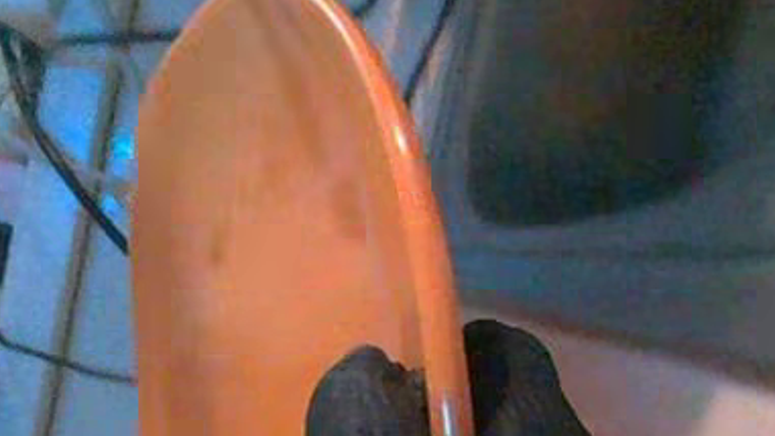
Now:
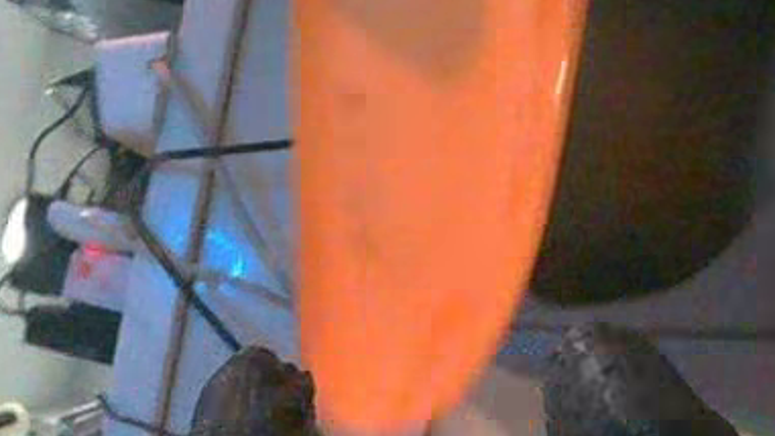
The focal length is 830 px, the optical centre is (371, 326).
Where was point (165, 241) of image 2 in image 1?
[64, 146]
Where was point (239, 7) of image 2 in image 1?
out of view
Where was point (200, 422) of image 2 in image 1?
on the gripper
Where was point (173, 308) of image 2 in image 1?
[75, 226]
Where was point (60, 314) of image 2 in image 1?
out of view
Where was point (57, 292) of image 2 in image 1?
out of view
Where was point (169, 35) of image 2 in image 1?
out of view
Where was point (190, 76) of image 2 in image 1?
out of view
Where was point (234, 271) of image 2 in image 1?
hidden
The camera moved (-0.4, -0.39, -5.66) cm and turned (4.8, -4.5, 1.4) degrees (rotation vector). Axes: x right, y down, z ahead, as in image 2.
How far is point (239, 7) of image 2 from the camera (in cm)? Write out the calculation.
Match in image 1: out of view, so can't triangulate
Estimated depth ≈ 58.1 cm
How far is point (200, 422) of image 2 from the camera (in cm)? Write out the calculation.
Match in image 1: it moves with the camera, so can't triangulate
Estimated depth ≈ 8.3 cm
